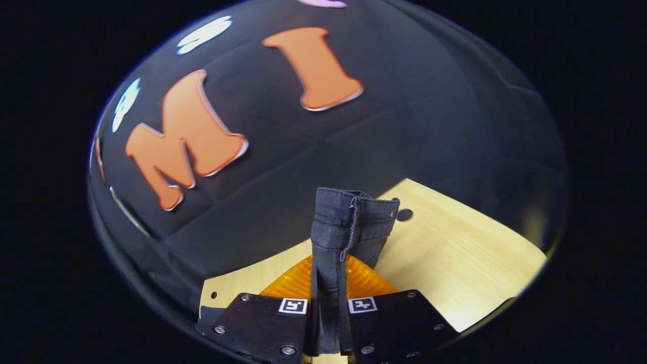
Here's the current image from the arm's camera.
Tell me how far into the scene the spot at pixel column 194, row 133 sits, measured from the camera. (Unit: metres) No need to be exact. Roughly 0.26 m from the viewpoint.
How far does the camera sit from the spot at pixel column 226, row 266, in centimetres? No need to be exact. It's about 47 cm away.
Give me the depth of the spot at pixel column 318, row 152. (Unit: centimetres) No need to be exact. About 39 cm from the camera.
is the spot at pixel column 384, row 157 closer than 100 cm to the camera yep
